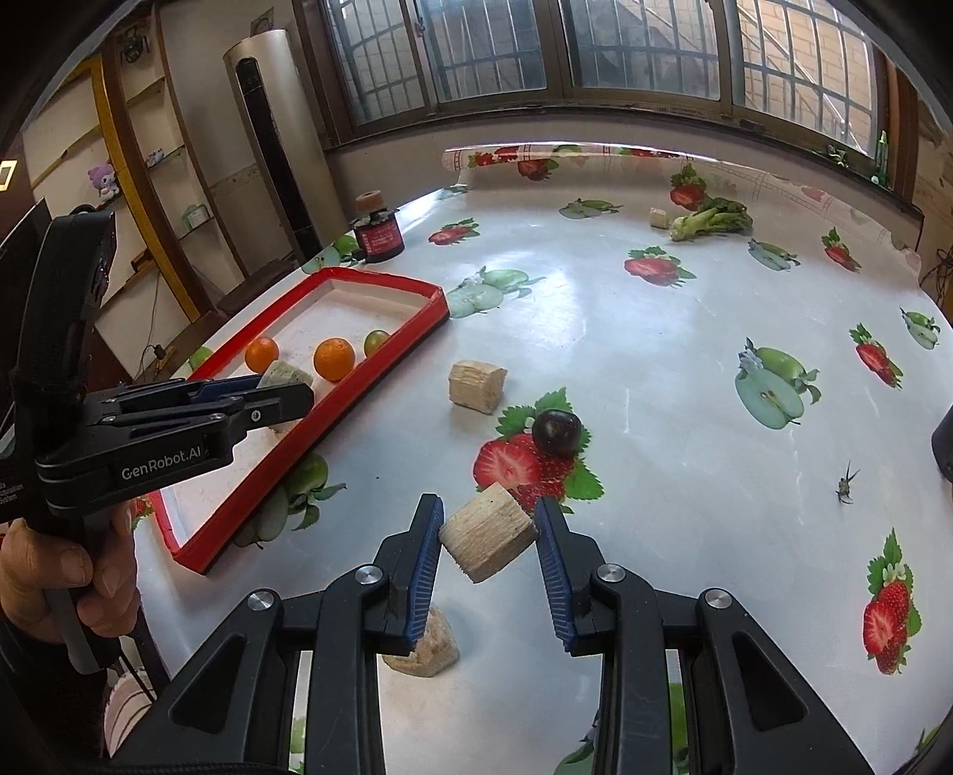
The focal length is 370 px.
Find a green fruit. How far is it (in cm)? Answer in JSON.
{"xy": [309, 474], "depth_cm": 22.6}
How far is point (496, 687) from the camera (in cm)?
13.0
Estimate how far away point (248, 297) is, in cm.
124.1
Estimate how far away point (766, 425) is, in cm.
18.9
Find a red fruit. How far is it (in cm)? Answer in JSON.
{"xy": [504, 461], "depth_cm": 21.0}
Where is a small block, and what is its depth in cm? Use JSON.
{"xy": [491, 531], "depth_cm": 10.6}
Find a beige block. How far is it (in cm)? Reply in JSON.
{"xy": [435, 652], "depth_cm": 12.4}
